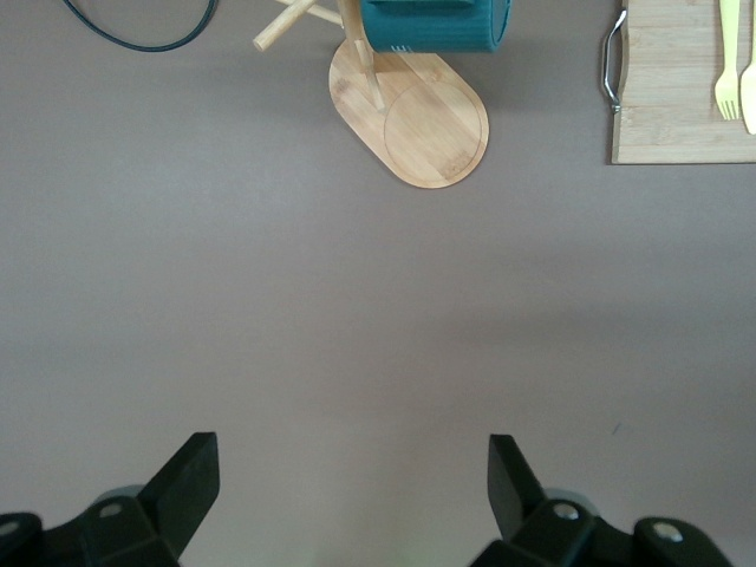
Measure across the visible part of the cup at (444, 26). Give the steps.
True size ≈ 10.7 cm
Edge pixels: (364, 26), (506, 26)
Size in pixels = 506 − 364 = 142 px
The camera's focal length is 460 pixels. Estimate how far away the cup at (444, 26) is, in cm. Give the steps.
Distance from the camera = focal length × true size / size in pixels = 460 × 10.7 / 142 = 34.7 cm
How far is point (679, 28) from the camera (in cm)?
53.2
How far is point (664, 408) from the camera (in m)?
0.628
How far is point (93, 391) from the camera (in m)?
0.631
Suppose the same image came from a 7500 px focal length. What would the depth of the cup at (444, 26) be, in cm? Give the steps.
Distance from the camera = focal length × true size / size in pixels = 7500 × 10.7 / 142 = 565.1 cm
